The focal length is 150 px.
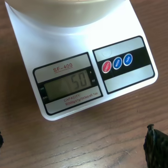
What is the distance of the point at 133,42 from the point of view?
0.188 meters

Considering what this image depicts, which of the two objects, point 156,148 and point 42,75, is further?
point 42,75

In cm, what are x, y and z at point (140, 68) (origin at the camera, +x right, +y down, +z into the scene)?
(6.8, -1.8, 18.8)

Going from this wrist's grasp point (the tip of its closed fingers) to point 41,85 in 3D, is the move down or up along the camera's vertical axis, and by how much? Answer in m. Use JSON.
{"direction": "up", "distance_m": 0.033}

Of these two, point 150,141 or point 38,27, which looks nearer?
point 150,141

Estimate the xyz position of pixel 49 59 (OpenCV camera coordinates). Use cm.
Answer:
(-3.9, -2.8, 16.7)

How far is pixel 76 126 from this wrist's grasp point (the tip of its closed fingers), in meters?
0.089

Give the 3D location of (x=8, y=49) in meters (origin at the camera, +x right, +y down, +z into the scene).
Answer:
(-0.096, -0.044, 0.185)

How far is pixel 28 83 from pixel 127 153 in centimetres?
14.7

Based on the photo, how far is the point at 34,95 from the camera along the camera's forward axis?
7.09 inches

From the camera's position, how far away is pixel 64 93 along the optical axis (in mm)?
169

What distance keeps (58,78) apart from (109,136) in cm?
9.4

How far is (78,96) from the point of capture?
0.563 ft

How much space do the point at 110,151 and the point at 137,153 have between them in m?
0.034

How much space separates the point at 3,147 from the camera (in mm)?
165

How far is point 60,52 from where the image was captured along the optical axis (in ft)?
0.558

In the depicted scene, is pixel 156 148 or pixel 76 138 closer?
pixel 156 148

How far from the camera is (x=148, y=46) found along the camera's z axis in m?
0.191

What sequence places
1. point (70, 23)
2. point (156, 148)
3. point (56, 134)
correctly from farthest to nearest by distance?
point (56, 134) > point (70, 23) > point (156, 148)

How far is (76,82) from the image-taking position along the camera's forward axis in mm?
173

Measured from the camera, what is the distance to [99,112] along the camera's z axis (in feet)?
0.623

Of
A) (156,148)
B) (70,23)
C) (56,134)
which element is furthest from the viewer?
(56,134)

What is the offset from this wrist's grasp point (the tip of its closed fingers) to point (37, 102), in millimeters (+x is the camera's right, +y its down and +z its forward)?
(-44, -14, 68)

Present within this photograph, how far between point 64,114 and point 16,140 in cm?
6.4

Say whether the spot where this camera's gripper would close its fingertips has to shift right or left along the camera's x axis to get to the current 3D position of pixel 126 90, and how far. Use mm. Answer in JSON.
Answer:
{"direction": "right", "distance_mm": 57}

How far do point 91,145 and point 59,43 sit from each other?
12.5cm

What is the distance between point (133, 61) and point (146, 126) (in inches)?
3.27
